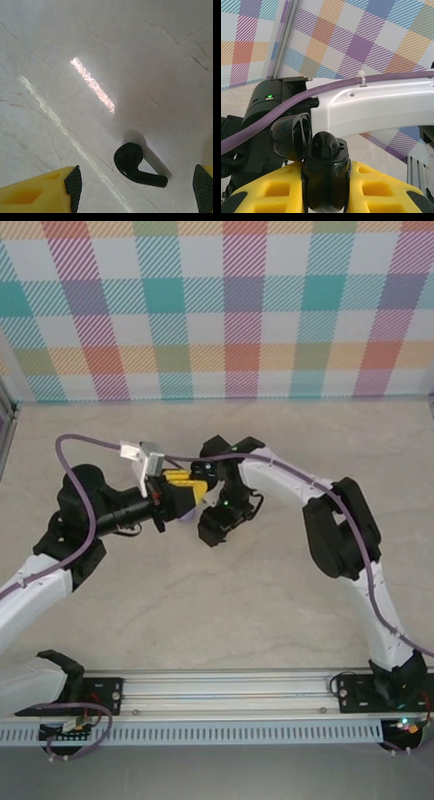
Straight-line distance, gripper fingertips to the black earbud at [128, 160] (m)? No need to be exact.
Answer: 0.01 metres
